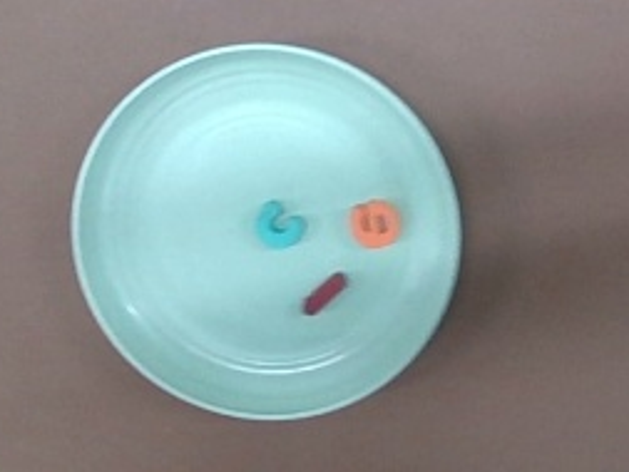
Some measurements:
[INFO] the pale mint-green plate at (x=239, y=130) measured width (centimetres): 19.7
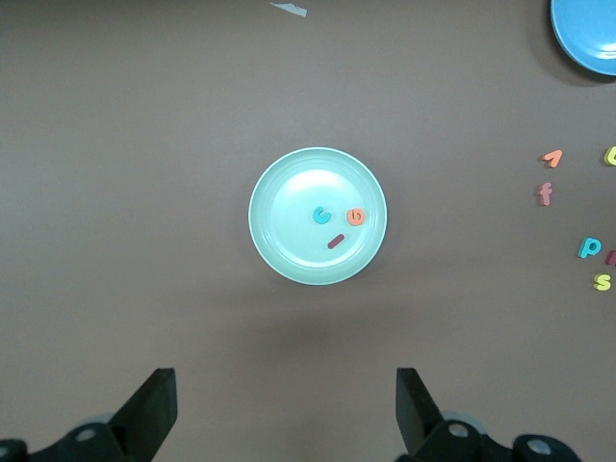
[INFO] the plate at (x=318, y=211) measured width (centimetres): 19.6
